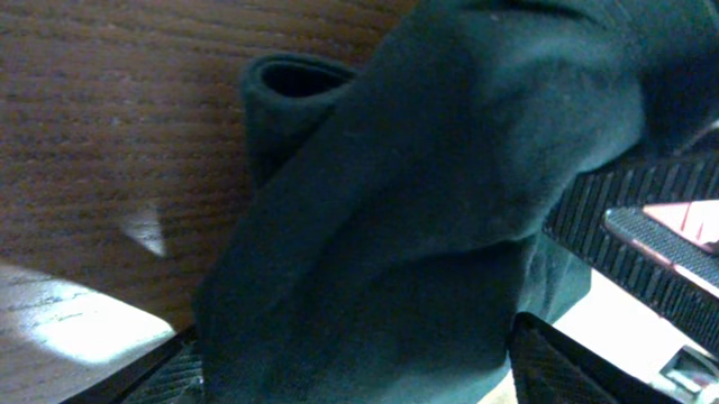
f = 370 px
<question>My fingers need to get to the dark cloth at (420, 153). Left or right, up or down, forward or back, by how much each, in cm? Round it.</question>
<answer>right: 1 cm, then up: 5 cm, then back: 0 cm</answer>
